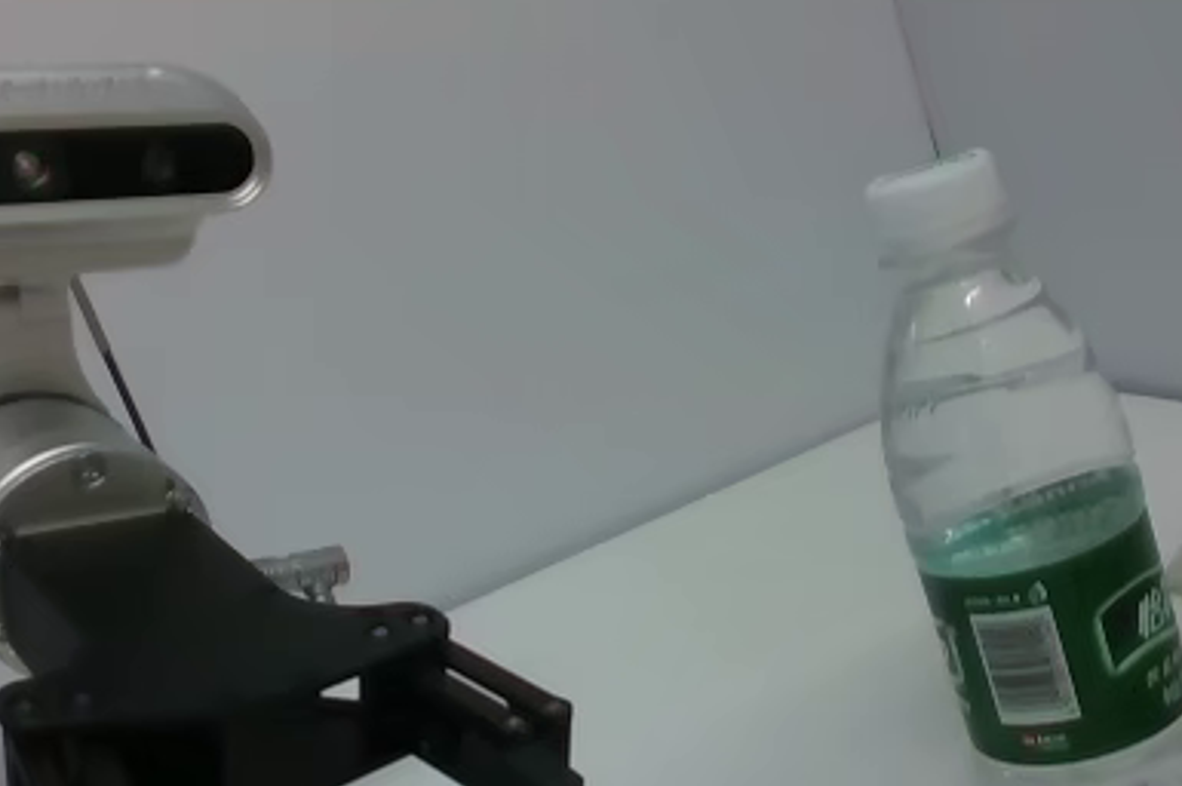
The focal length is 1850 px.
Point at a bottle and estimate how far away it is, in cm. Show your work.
Pixel: (1008, 437)
Opposite edges: (910, 540), (1137, 475)
Span in the image = √((1137 − 910)² + (540 − 475)²) = 236 px
Physical span ≈ 5.7 cm
Distance from the camera = focal length × physical span ÷ span in the image = 1850 × 5.7 ÷ 236 = 44.7 cm
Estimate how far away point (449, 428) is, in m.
0.86
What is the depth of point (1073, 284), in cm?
84.7
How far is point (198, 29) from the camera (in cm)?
78.4
